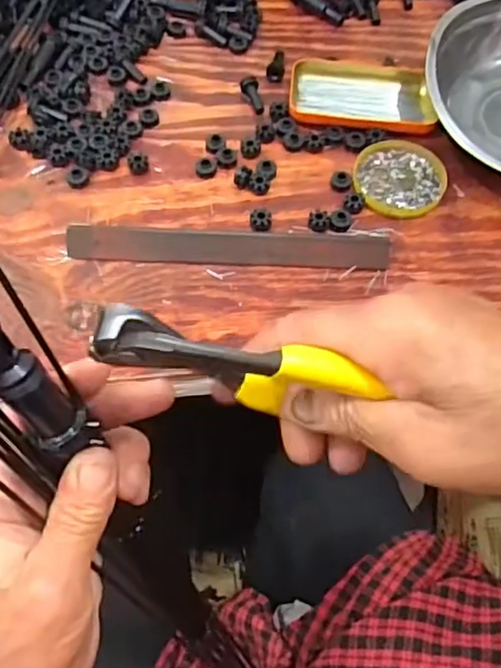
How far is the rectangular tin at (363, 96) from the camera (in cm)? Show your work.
Edges: (289, 88), (432, 103)
Actual size ≈ 14.2 cm
Apparent size = √((432 - 289)² + (103 - 88)²) = 144 px
Focal length ≈ 620 px
Distance = focal length × actual size / apparent size = 620 × 14.2 / 144 = 61.1 cm
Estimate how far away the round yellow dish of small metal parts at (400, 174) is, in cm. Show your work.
Edges: (351, 177), (448, 177)
Actual size ≈ 8.8 cm
Apparent size = 448 - 351 = 97 px
Distance = focal length × actual size / apparent size = 620 × 8.8 / 97 = 56.2 cm
